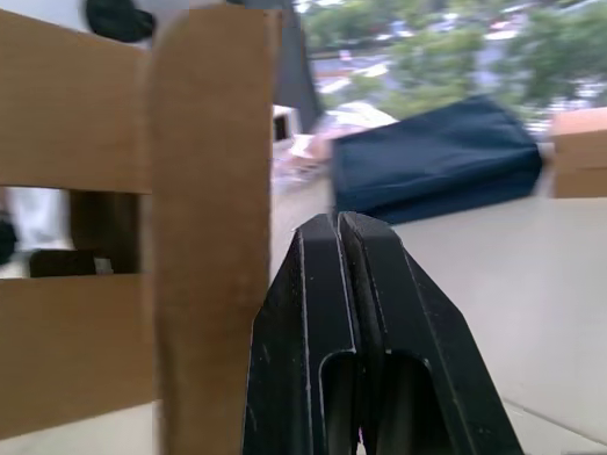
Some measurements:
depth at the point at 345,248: 7.9cm
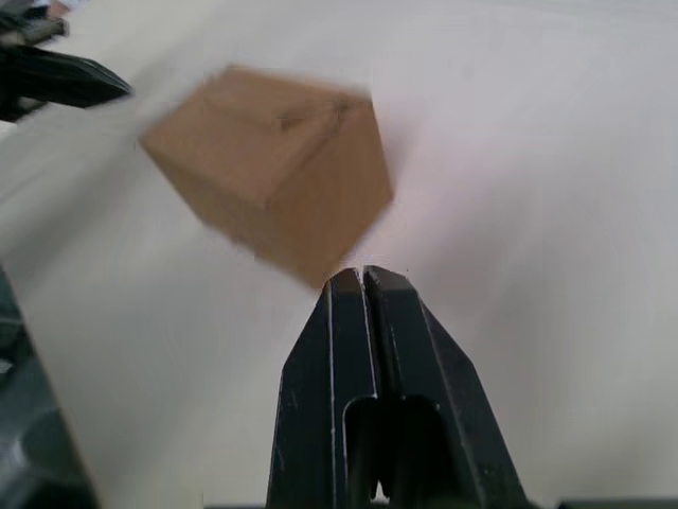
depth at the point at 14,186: 36.5cm
